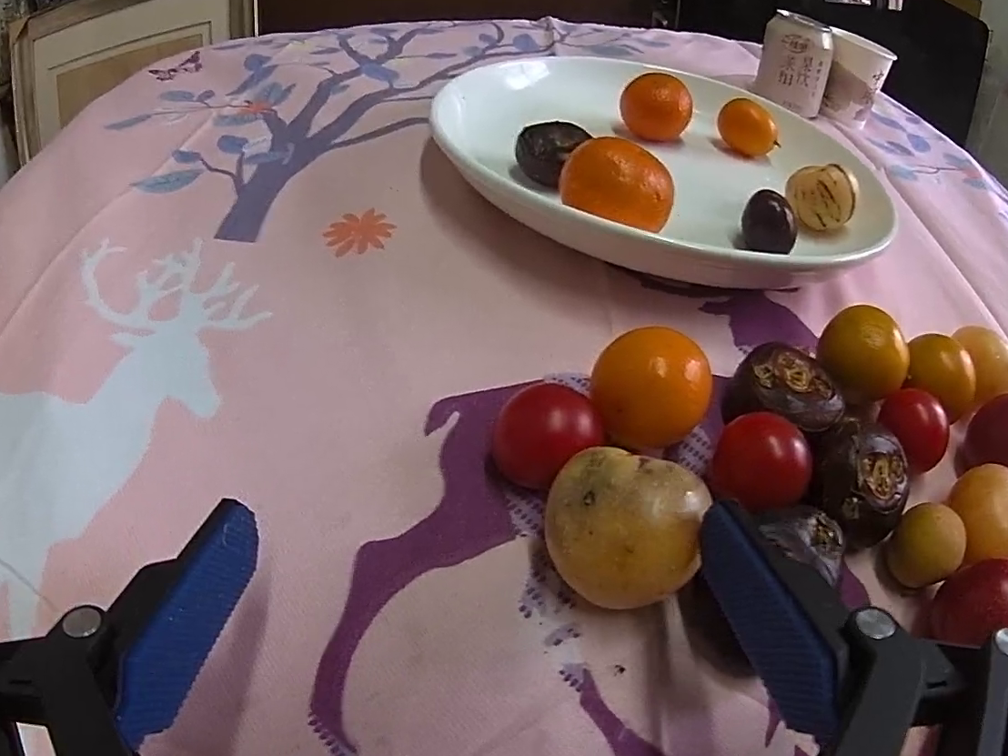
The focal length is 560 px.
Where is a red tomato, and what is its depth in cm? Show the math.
Position in the image: (547, 425)
Opposite edges: (498, 467), (587, 397)
Apparent size = √((587 − 498)² + (467 − 397)²) = 113 px
Real size ≈ 3.1 cm
Distance from the camera = focal length × real size ÷ apparent size = 560 × 3.1 ÷ 113 = 15.4 cm
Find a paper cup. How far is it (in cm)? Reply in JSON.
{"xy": [860, 67], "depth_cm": 36.1}
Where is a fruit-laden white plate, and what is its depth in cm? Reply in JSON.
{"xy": [476, 116], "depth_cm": 29.1}
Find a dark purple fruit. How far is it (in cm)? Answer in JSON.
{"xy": [541, 149], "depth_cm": 24.8}
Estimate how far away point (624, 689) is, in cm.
11.6
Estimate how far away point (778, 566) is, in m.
0.081
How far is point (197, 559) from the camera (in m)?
0.086
